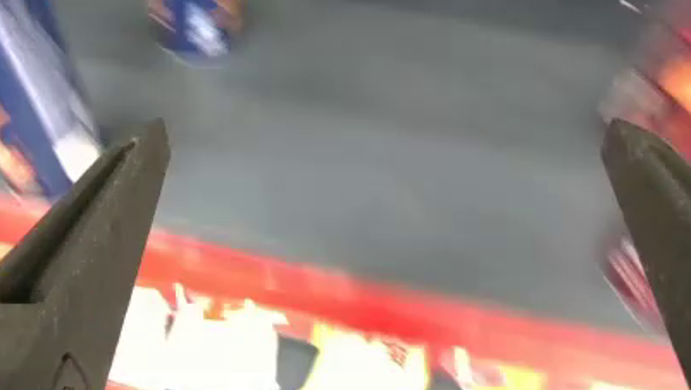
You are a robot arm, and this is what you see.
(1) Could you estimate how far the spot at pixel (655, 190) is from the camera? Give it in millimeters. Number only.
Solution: 107
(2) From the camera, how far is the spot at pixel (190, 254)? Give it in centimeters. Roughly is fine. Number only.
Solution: 37
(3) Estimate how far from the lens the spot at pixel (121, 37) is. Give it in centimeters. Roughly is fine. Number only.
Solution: 49
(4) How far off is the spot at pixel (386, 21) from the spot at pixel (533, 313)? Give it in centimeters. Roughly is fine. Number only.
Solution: 30
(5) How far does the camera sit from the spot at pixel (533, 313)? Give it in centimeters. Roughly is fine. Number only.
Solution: 35
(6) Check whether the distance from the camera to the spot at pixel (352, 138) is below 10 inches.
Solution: No.
